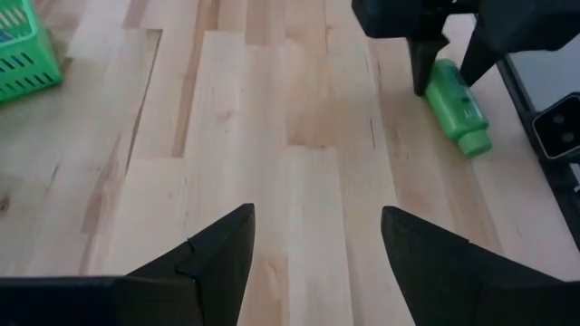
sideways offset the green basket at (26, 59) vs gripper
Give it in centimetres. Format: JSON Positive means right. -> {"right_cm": -22.3}
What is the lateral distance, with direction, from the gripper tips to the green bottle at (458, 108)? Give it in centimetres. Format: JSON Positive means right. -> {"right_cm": 13.5}
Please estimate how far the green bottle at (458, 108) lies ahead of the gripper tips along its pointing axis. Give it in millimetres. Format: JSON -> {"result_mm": 163}
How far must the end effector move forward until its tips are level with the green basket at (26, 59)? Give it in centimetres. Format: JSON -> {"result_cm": 15.0}
